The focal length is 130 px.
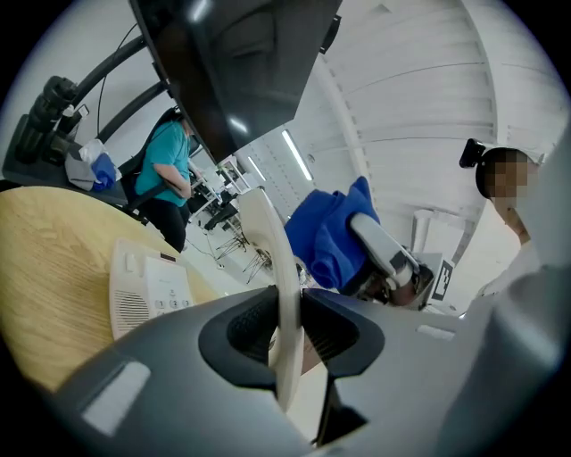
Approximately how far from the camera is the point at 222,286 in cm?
195.0

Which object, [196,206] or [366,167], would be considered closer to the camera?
[366,167]

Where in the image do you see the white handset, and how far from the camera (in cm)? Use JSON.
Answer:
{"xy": [290, 303], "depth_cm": 9.8}

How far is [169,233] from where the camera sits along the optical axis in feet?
2.610

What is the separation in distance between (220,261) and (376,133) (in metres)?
3.381

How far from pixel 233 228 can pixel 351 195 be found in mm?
4704

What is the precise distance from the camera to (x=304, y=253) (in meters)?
0.143

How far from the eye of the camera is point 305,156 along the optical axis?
3.035 meters

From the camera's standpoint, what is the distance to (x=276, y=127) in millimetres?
877

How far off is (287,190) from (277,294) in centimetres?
488.2

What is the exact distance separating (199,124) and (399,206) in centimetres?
277.3

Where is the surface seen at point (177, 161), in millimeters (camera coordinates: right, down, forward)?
(-735, -425, 712)

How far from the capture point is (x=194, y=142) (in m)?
1.578

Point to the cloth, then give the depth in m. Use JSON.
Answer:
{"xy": [332, 234], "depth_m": 0.140}

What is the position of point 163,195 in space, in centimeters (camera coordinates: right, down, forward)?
(-84.2, -19.9, 71.9)

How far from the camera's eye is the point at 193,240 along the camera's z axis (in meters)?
2.041

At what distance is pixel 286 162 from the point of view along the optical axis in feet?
12.790

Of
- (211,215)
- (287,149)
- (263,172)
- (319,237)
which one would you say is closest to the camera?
(319,237)

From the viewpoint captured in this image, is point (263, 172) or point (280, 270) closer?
point (280, 270)
